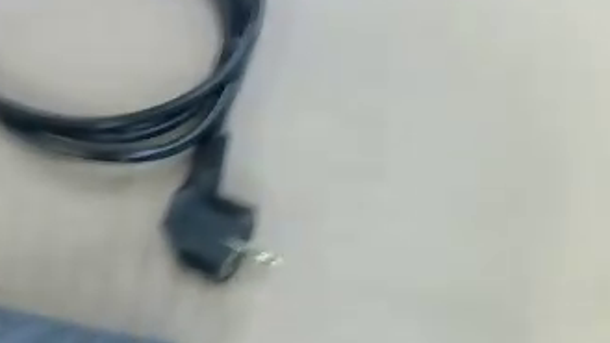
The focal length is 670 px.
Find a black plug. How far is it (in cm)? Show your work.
Location: (208, 227)
Endpoints: (178, 189), (254, 225)
Apparent size = sqrt((254 - 178)^2 + (225 - 189)^2) = 84 px
Actual size ≈ 3.7 cm
Distance from the camera = focal length * actual size / apparent size = 670 * 3.7 / 84 = 29.5 cm
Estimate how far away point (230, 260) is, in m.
0.298
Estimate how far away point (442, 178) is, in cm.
32.1
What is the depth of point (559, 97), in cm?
31.9
